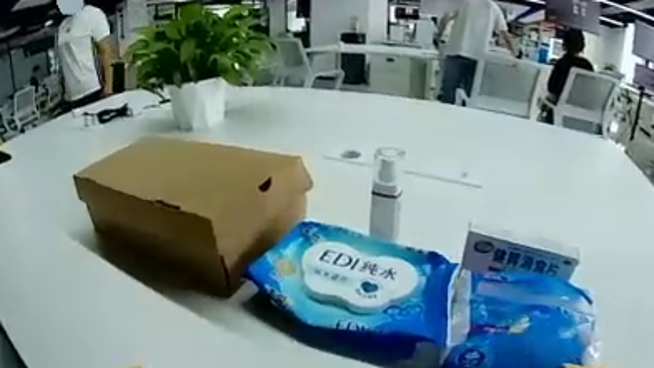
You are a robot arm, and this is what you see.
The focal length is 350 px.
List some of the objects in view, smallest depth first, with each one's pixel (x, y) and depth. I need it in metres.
blue wet wipes pack: [388, 298], 0.288 m
brown cardboard box: [210, 210], 0.295 m
white small box: [486, 248], 0.324 m
white spray bottle: [386, 195], 0.344 m
green potted plant: [190, 59], 0.693 m
gray mesh chair: [505, 87], 1.982 m
gray mesh chair: [584, 104], 2.002 m
gray mesh chair: [293, 64], 2.960 m

